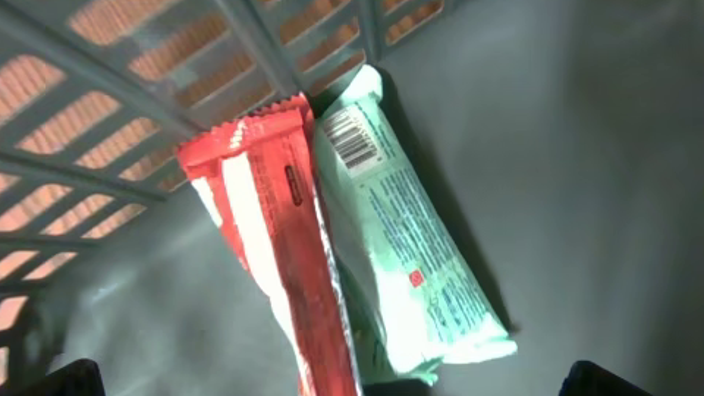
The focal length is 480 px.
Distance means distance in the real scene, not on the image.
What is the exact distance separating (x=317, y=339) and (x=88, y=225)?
0.327ft

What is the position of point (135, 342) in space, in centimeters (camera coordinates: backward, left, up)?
(-21.2, 10.0, -6.7)

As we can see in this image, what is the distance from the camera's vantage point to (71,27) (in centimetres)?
9.3

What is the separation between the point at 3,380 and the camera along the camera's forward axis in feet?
0.629

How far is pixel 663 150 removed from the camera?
207 millimetres

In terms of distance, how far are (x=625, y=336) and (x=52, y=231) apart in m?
0.230

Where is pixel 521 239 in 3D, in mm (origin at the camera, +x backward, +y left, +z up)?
(-207, -72, -18)

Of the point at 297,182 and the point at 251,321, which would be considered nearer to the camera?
the point at 297,182

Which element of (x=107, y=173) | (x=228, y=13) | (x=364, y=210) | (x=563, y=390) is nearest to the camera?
(x=563, y=390)

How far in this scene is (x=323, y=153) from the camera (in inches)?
7.05

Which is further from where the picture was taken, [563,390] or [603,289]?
[603,289]

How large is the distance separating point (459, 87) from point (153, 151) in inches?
5.15

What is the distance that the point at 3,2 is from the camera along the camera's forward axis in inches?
3.14

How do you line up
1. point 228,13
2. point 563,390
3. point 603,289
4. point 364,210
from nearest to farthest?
1. point 563,390
2. point 228,13
3. point 364,210
4. point 603,289

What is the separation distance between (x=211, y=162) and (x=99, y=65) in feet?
0.202

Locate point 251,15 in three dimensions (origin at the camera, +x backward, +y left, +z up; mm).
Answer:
(-124, 26, 47)

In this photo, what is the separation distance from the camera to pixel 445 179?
0.692 ft

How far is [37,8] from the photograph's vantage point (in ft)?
0.278

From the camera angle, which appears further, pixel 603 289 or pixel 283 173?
pixel 603 289

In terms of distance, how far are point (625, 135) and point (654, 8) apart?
5.6 centimetres

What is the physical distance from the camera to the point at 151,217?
20.2cm

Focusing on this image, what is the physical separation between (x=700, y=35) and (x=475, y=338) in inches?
6.25

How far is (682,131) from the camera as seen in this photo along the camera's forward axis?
0.207m
